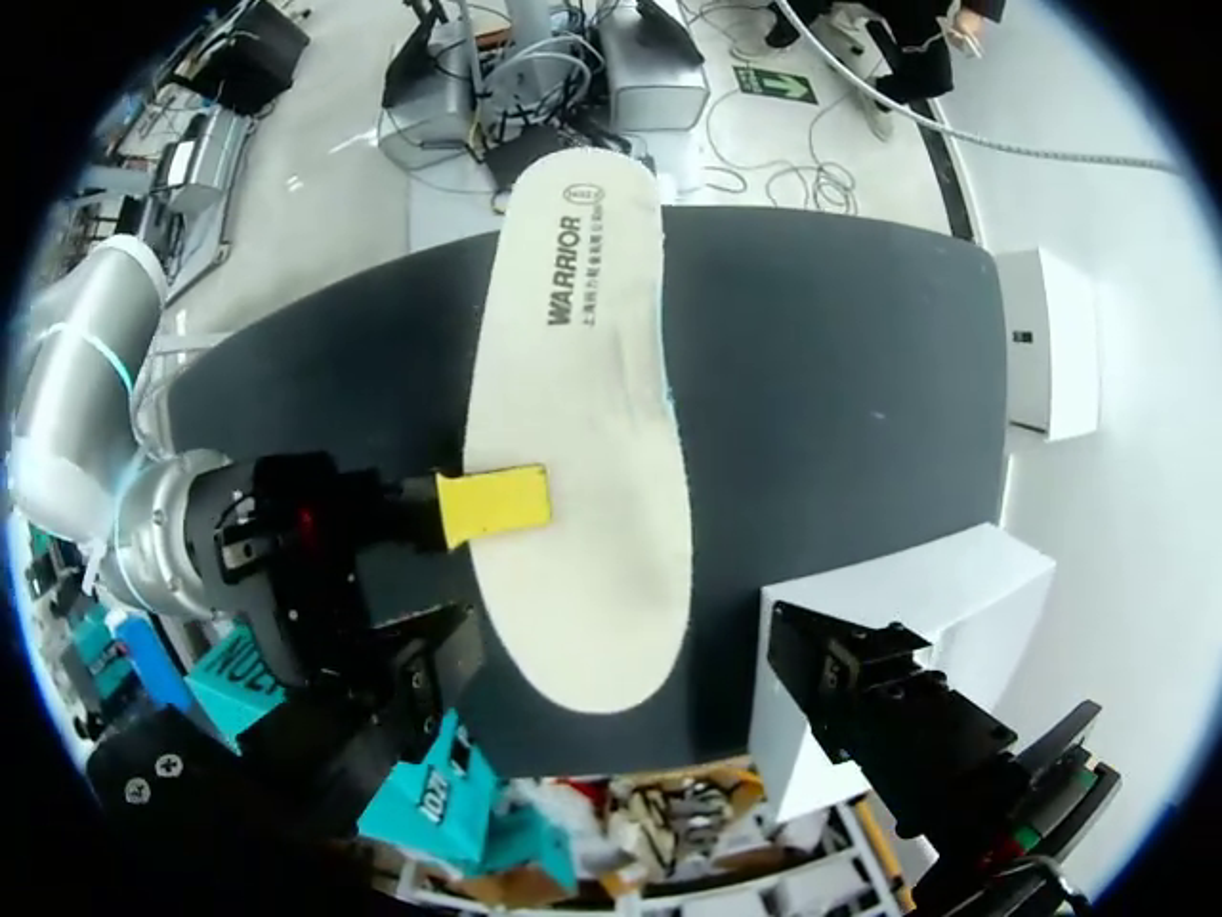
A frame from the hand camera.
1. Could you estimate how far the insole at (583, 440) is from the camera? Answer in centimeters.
Approx. 14.4 centimeters.
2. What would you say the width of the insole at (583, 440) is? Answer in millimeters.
Approx. 79 millimeters.
